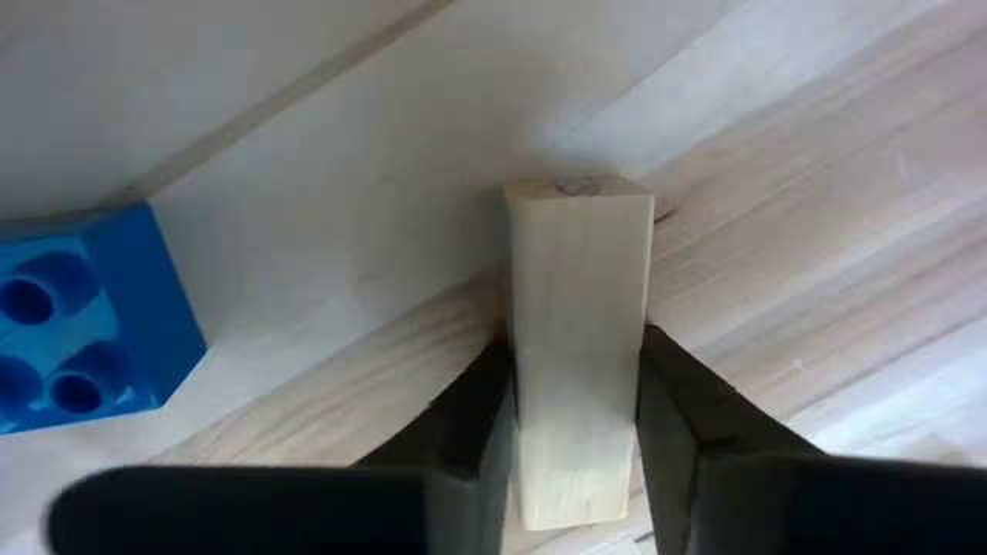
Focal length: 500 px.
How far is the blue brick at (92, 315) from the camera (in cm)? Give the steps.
Real span ≈ 3.5 cm
Endpoints: (77, 213), (107, 417)
Apparent span = √((107 - 77)² + (417 - 213)²) = 206 px
Distance = focal length · real span / apparent span = 500 · 3.5 / 206 = 8.5 cm
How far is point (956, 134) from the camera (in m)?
0.106
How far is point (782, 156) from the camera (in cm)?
10.3
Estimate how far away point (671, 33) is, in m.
0.091
